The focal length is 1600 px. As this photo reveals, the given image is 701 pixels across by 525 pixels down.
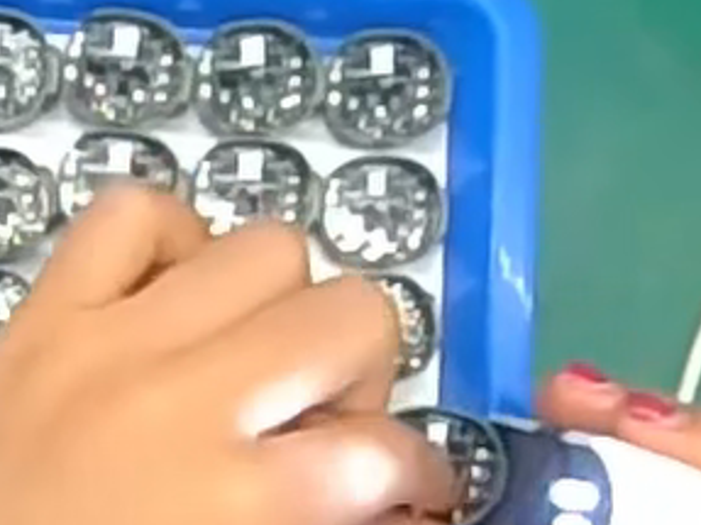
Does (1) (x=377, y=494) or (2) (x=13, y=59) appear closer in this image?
(1) (x=377, y=494)

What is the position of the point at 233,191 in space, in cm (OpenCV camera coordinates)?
(-2.6, -1.6, 35.9)

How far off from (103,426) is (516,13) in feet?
0.476

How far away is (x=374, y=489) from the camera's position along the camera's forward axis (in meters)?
0.281

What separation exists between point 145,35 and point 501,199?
0.087 m

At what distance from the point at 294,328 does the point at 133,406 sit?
0.033m

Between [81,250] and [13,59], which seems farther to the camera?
[13,59]

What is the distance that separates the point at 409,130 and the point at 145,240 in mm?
97

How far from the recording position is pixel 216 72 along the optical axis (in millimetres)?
359

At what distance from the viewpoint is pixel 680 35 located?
39.5 cm

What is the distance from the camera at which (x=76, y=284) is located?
0.289 metres

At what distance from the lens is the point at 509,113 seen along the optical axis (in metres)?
0.359

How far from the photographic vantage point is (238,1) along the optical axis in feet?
1.225

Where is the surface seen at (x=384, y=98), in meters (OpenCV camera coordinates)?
(0.008, -0.037, 0.367)

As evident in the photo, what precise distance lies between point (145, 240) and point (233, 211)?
69 millimetres

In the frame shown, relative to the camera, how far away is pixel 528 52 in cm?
35.9

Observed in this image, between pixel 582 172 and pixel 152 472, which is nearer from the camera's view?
pixel 152 472

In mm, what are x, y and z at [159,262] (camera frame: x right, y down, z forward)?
(-35, 0, 292)

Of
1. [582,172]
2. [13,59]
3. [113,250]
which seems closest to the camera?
[113,250]

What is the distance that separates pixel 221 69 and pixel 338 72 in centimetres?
2.7

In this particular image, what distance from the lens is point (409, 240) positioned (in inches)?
14.39

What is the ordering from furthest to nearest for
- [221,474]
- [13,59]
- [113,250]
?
[13,59], [113,250], [221,474]

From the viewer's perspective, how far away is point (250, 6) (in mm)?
374
